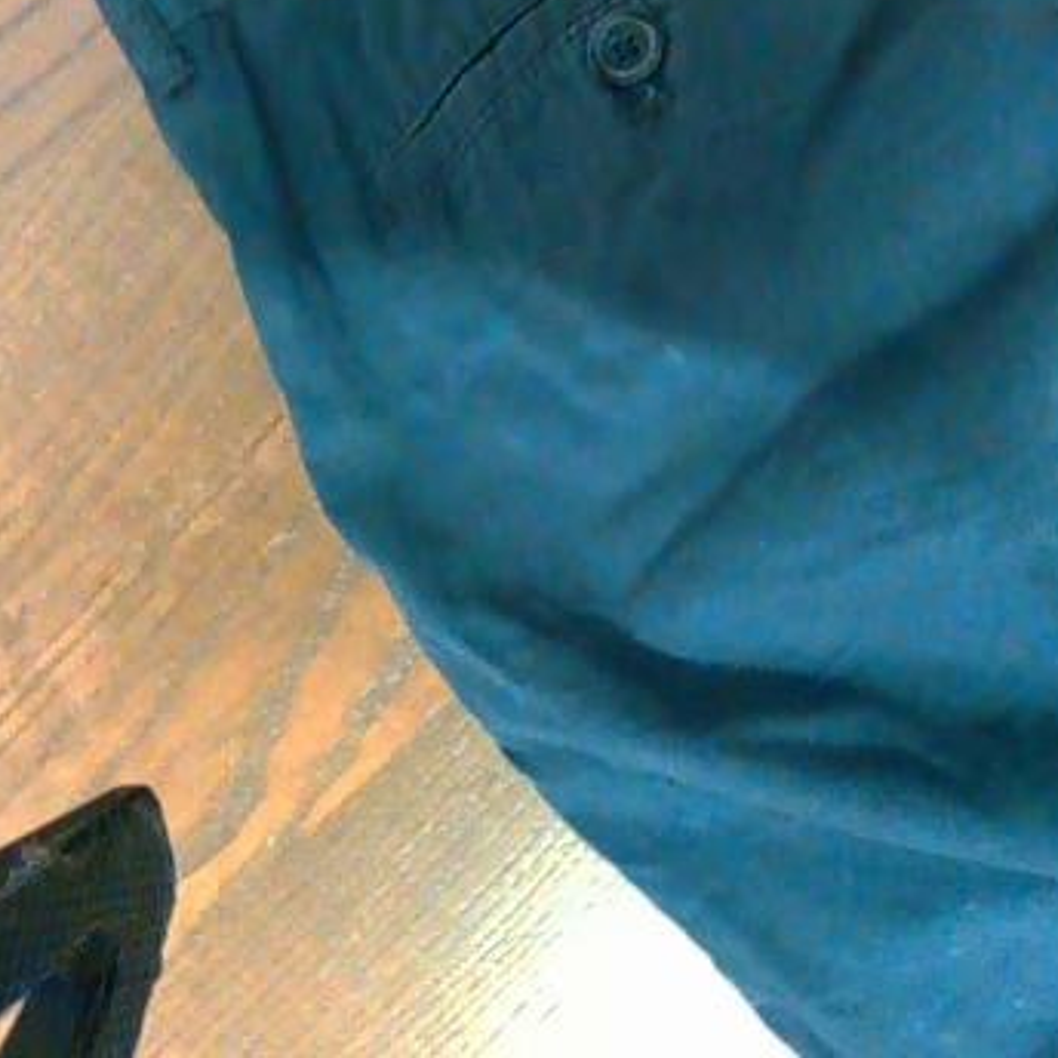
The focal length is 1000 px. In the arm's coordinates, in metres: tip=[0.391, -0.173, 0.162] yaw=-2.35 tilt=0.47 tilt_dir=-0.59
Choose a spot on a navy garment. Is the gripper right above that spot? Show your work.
Navy garment: at (958, 336)
Spot straight below the gripper: (705, 683)
Offset right in the picture ≈ 0.047 m
Offset up in the picture ≈ 0.068 m
Picture right, in the arm's axes = (cos(yaw), sin(yaw)) = (cos(-2.35), sin(-2.35)) = (-0.703, -0.711)
Picture up, in the arm's axes = (-sin(yaw), cos(yaw)) = (0.711, -0.703)
Move = offset right × picture right + offset up × picture up = 0.047 × (-0.703, -0.711) + 0.068 × (0.711, -0.703) = (0.015, -0.081) m
New position = tip + move = (0.391, -0.173) + (0.015, -0.081) = (0.406, -0.254) m
Length of the move = √(0.015² + (-0.081)²) = 0.082 m
Lined up (within 0.02 m)? 0.082 ≥ 0.02, so no
